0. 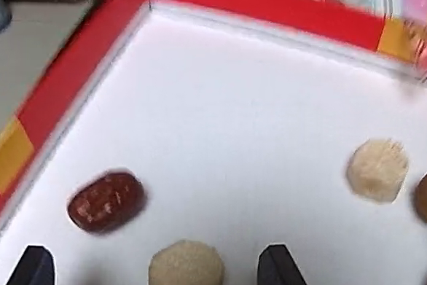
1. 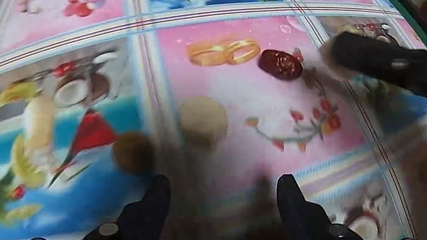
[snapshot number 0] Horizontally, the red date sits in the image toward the left.
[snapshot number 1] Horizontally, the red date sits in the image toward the right.
